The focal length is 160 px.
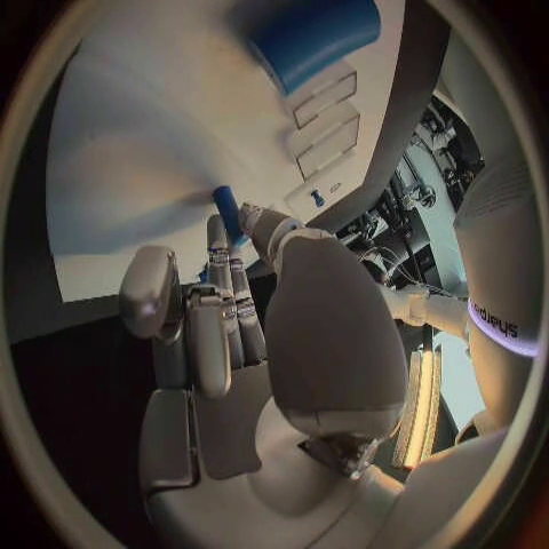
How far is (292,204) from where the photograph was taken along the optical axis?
0.23 m

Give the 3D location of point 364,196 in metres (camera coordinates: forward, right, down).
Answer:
(0.390, 0.278, -0.186)

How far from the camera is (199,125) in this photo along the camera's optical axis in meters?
0.07

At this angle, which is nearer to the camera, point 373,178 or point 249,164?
point 249,164

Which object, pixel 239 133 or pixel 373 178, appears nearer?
pixel 239 133

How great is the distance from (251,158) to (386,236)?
1.62m

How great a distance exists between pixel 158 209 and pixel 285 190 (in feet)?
0.48

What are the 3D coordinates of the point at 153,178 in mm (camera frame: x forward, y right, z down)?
(80, -80, -52)

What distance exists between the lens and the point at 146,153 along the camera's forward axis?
0.06 metres

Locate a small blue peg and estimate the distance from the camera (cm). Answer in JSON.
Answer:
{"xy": [228, 213], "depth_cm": 11.7}

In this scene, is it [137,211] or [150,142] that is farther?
[137,211]

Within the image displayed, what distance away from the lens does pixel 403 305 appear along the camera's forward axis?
401mm

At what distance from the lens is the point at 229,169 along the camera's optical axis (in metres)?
0.12

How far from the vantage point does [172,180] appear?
0.300 feet

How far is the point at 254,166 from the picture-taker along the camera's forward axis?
129 mm

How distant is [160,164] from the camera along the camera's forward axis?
7.6cm

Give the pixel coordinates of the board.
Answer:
(127,150)

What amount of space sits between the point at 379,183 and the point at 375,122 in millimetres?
290

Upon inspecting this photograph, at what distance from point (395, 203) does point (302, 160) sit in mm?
693
